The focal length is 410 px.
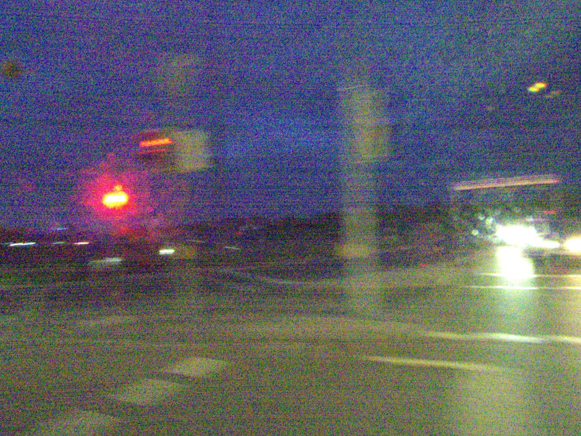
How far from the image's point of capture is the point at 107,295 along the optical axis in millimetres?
9814

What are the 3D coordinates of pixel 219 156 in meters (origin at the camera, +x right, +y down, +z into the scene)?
(-3.23, -2.68, 18.98)

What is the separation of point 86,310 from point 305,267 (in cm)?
836

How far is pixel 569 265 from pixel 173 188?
12.9 meters

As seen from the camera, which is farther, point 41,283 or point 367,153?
point 41,283

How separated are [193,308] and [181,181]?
236 centimetres

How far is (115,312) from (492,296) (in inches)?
277

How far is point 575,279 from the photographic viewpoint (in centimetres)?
971

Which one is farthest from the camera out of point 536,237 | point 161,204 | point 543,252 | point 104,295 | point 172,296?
point 161,204

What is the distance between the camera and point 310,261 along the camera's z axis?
17499 millimetres

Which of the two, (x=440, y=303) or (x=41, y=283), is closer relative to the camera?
(x=440, y=303)

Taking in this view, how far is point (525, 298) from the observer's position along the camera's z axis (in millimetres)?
7367

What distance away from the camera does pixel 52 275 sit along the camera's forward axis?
14853 millimetres

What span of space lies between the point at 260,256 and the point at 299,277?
688cm

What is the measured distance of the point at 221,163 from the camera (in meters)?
19.0

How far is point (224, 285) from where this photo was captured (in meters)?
10.7

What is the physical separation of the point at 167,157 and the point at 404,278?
19.7 ft

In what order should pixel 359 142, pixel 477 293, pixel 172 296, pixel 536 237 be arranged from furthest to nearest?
pixel 536 237, pixel 172 296, pixel 477 293, pixel 359 142

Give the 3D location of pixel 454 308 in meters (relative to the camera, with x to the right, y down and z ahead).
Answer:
(2.77, 1.48, 6.64)

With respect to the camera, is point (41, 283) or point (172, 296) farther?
point (41, 283)

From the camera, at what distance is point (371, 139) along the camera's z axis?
6.19 m

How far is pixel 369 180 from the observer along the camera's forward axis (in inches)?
251

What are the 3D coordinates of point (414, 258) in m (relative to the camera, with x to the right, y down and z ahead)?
(5.40, 1.71, 17.38)
